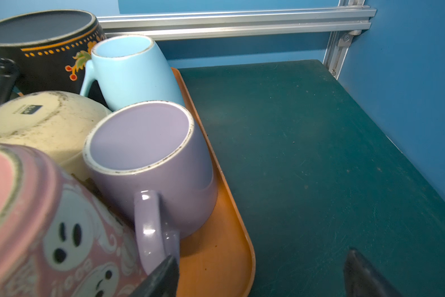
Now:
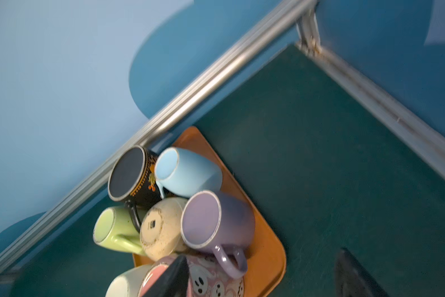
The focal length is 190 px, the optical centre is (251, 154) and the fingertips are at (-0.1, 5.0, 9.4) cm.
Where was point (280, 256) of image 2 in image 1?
[244, 270]
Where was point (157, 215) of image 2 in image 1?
[53, 101]
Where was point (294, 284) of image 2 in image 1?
out of view
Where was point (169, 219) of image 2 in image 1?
[73, 116]
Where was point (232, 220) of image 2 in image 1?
[193, 172]
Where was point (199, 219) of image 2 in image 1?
[137, 136]
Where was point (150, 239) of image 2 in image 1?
[4, 128]
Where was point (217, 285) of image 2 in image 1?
[107, 272]
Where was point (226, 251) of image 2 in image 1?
[160, 211]
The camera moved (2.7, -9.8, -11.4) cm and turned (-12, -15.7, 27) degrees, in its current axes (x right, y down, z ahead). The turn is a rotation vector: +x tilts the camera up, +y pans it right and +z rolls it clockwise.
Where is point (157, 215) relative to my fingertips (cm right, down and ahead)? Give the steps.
Match in image 1: (53, 101)
Lens distortion: small, but non-square pixels can throw off triangulation
Depth ≈ 30.0 cm
Right of the camera ≈ -14.9 cm
Down from the camera ≈ 9.1 cm
From the fingertips = (right, down, depth) − fingertips = (-14.9, 9.1, 30.0) − (-0.1, 5.0, 9.4) = (-14.8, 4.1, 20.6) cm
Would the fingertips close on that exact spot? no
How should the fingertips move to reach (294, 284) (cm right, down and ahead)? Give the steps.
Match in image 1: out of view, so can't triangulate
Depth ≈ 26.0 cm
Right of the camera ≈ 5.8 cm
Down from the camera ≈ 16.6 cm
From the fingertips = (right, down, depth) − fingertips = (5.8, 16.6, 26.0) − (-0.1, 5.0, 9.4) = (5.9, 11.6, 16.6) cm
Would the fingertips close on that exact spot? no
